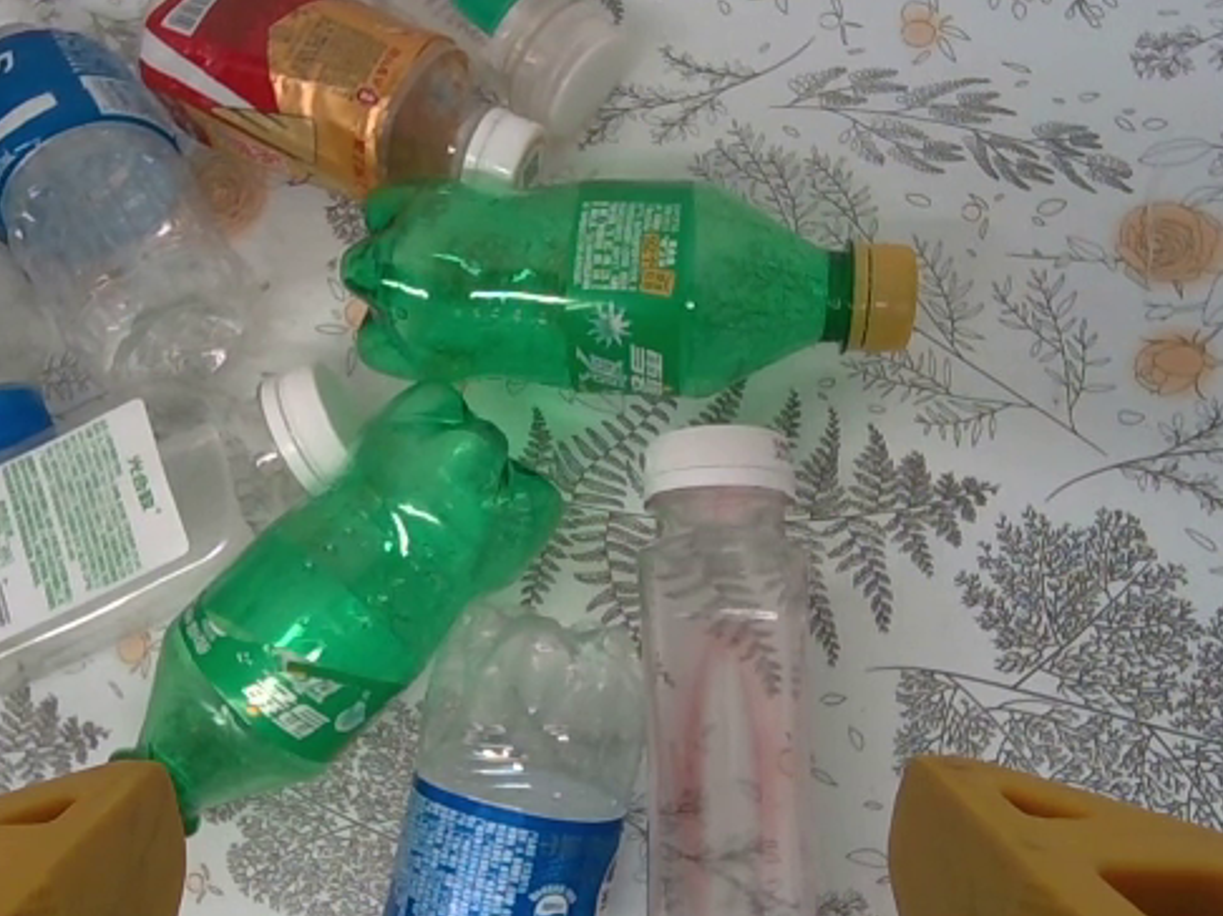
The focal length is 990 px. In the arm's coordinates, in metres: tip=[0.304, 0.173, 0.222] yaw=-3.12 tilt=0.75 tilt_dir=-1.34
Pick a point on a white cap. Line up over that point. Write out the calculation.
White cap: at (705, 456)
Going straight down, the gripper lands at: (657, 759)
Error right in the image ≈ 0.015 m
Error up in the image ≈ 0.075 m
Image right, in the arm's axes = (cos(yaw), sin(yaw)) = (cos(-3.12), sin(-3.12)) = (-1.000, -0.022)
Image up, in the arm's axes = (-sin(yaw), cos(yaw)) = (0.022, -1.000)
Move = error right · image right + error up · image up = 0.015 · (-1.000, -0.022) + 0.075 · (0.022, -1.000) = (-0.013, -0.075) m
New position = tip + move = (0.304, 0.173) + (-0.013, -0.075) = (0.291, 0.098) m
Distance to move = √((-0.013)² + (-0.075)²) = 0.076 m
Lined up before the move (within 0.02 m)? 0.076 ≥ 0.02, so no
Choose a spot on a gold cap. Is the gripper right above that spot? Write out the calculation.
Gold cap: at (884, 268)
Going straight down, the gripper lands at: (657, 759)
Error right in the image ≈ 0.065 m
Error up in the image ≈ 0.127 m
Image right, in the arm's axes = (cos(yaw), sin(yaw)) = (cos(-3.12), sin(-3.12)) = (-1.000, -0.022)
Image up, in the arm's axes = (-sin(yaw), cos(yaw)) = (0.022, -1.000)
Move = error right · image right + error up · image up = 0.065 · (-1.000, -0.022) + 0.127 · (0.022, -1.000) = (-0.062, -0.128) m
New position = tip + move = (0.304, 0.173) + (-0.062, -0.128) = (0.242, 0.045) m
Distance to move = √((-0.062)² + (-0.128)²) = 0.142 m
Lined up (within 0.02 m)? 0.142 ≥ 0.02, so no
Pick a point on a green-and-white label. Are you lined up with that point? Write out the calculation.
Green-and-white label: at (66, 524)
Going straight down, the gripper lands at: (657, 759)
Error right in the image ≈ -0.176 m
Error up in the image ≈ 0.067 m
Image right, in the arm's axes = (cos(yaw), sin(yaw)) = (cos(-3.12), sin(-3.12)) = (-1.000, -0.022)
Image up, in the arm's axes = (-sin(yaw), cos(yaw)) = (0.022, -1.000)
Move = error right · image right + error up · image up = -0.176 · (-1.000, -0.022) + 0.067 · (0.022, -1.000) = (0.177, -0.063) m
New position = tip + move = (0.304, 0.173) + (0.177, -0.063) = (0.481, 0.110) m
Distance to move = √(0.177² + (-0.063)²) = 0.188 m
Lined up (within 0.02 m)? 0.188 ≥ 0.02, so no
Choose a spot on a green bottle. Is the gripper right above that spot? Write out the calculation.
Green bottle: at (582, 285)
Going straight down, the gripper lands at: (657, 759)
Error right in the image ≈ -0.015 m
Error up in the image ≈ 0.121 m
Image right, in the arm's axes = (cos(yaw), sin(yaw)) = (cos(-3.12), sin(-3.12)) = (-1.000, -0.022)
Image up, in the arm's axes = (-sin(yaw), cos(yaw)) = (0.022, -1.000)
Move = error right · image right + error up · image up = -0.015 · (-1.000, -0.022) + 0.121 · (0.022, -1.000) = (0.018, -0.121) m
New position = tip + move = (0.304, 0.173) + (0.018, -0.121) = (0.322, 0.052) m
Distance to move = √(0.018² + (-0.121)²) = 0.122 m
Lined up (within 0.02 m)? 0.122 ≥ 0.02, so no
